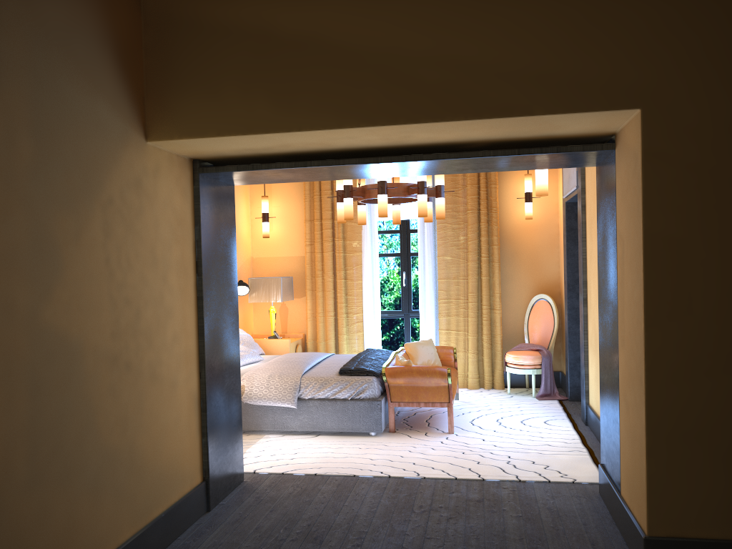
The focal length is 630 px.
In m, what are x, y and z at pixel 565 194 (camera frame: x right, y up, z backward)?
(2.09, 0.97, -6.64)

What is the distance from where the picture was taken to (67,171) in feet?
8.92

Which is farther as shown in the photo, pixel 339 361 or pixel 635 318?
pixel 339 361

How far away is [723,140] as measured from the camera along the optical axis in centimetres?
288

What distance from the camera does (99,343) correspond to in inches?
115

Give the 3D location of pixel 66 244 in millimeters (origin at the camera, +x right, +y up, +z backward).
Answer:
(-1276, 186, -2702)

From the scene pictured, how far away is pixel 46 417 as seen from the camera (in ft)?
8.36

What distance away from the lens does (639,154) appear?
117 inches

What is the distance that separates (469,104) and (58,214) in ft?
6.32

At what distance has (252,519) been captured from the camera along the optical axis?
3832mm

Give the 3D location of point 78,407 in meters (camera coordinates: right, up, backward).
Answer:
(-1.25, -0.52, -2.75)

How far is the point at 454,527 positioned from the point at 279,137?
2.39 m

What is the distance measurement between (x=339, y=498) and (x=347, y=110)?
97.1 inches

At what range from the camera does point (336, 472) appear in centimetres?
465

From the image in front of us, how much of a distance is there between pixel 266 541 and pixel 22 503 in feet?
4.79

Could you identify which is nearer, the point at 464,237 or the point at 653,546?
the point at 653,546

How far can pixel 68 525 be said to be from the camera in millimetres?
2671

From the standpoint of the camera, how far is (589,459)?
15.8ft

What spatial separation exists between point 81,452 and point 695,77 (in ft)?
10.6

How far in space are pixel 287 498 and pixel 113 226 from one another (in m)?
2.14

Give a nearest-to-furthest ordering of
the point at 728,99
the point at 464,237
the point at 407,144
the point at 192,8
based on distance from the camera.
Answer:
the point at 728,99 → the point at 192,8 → the point at 407,144 → the point at 464,237

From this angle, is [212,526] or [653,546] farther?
[212,526]

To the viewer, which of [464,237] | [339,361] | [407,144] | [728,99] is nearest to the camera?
[728,99]
